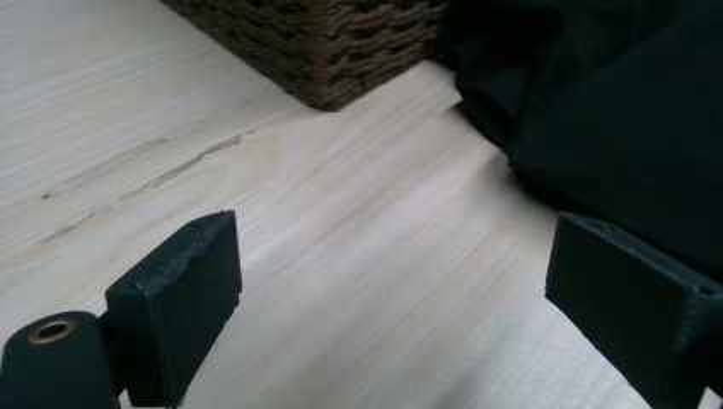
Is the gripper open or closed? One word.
Open
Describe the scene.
A gripper with two dark, blocky fingers is held over a pale surface with a wood grain. Part of a brown woven basket is at the top, and a crumpled black cloth lies on the right. The space between the fingers is empty.
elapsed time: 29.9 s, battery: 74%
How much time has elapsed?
29.9 seconds
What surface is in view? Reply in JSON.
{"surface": "pale wood-grain tabletop or board"}
Of the two, the garment at column 614, row 111 and the point at column 650, row 353, which is closest to the camera? Answer in a sentence.
In the comparison between the garment at column 614, row 111 and the point at column 650, row 353, the closer to the camera is the point at column 650, row 353.
Find the distance between the point at column 280, row 51 and the camera. Answer in a sentence.
The distance from the camera to the point at column 280, row 51 is 7 inches.
which one is more distant the point at column 242, row 220 or the point at column 258, row 79
Answer in a sentence.
Checking the point at column 242, row 220 against the point at column 258, row 79, the farther from the camera turns out to be the point at column 258, row 79.
